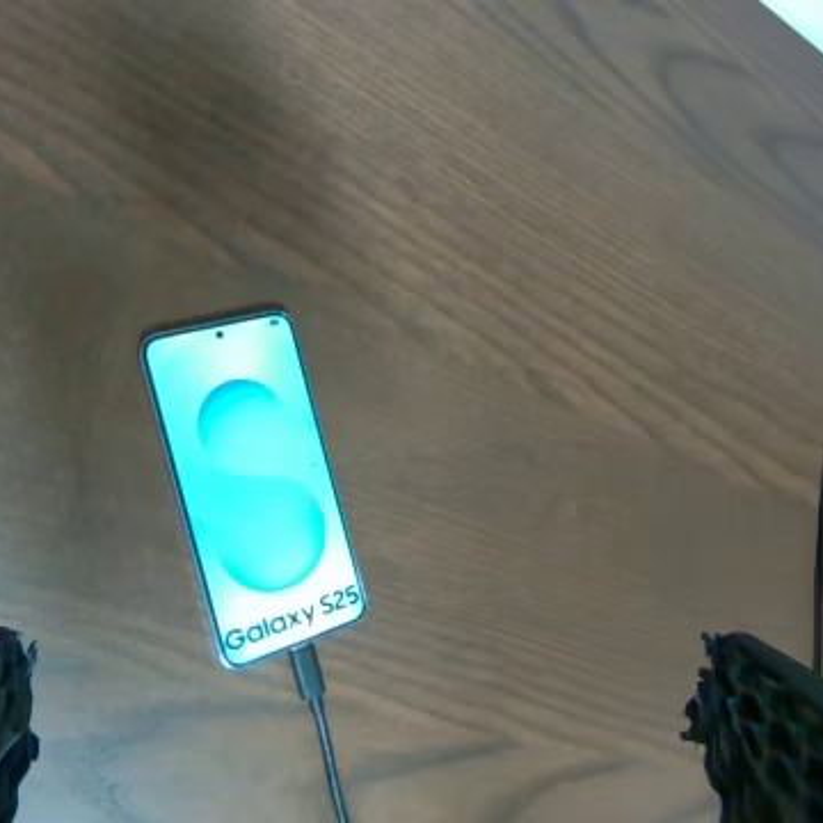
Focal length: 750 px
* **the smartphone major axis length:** 15 cm
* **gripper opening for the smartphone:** 7 cm
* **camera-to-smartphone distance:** 32 cm
